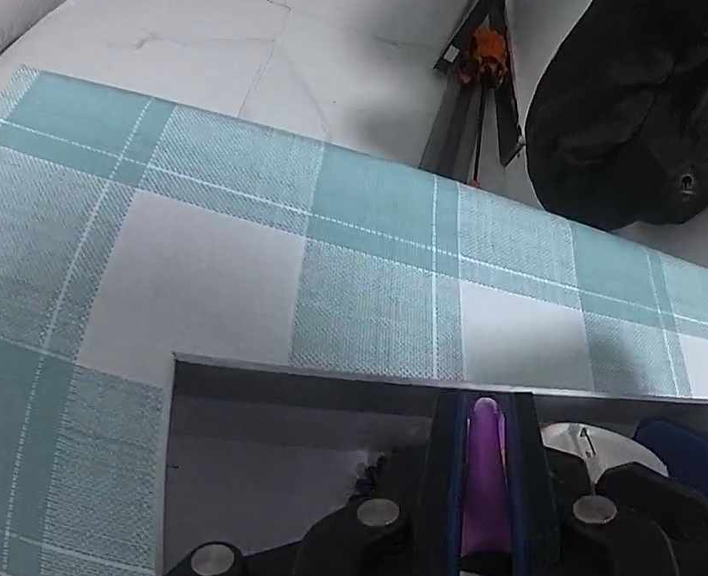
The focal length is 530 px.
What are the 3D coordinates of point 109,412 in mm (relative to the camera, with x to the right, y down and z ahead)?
(-81, 39, 157)

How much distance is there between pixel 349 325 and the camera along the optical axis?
0.21 meters

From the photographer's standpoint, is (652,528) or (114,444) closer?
(652,528)

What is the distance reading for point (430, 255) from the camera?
237 mm

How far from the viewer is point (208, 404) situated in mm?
138

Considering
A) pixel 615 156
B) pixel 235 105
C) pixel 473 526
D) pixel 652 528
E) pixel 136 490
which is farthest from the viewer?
pixel 235 105

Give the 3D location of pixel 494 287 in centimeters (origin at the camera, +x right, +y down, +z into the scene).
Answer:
(6.5, 0.0, 24.0)

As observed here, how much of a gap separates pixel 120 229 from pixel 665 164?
16.43 inches

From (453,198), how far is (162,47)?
779 millimetres

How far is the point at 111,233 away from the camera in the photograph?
0.19 meters

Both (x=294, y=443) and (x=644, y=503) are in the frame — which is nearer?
(x=644, y=503)

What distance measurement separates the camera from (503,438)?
10.2 centimetres

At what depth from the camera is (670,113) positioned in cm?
38.8

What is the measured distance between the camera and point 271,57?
89.9 cm

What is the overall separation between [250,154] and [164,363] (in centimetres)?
10.1

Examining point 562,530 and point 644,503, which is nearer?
point 562,530

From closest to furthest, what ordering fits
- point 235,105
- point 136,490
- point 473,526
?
1. point 473,526
2. point 136,490
3. point 235,105

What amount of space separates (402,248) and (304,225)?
0.04 meters

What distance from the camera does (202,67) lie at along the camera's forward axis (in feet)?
2.73

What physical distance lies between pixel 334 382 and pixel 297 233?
10.3 cm

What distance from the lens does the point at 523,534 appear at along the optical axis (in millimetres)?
73

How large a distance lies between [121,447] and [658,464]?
0.16 meters

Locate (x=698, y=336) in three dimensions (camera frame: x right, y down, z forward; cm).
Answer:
(20.4, 3.1, 27.1)
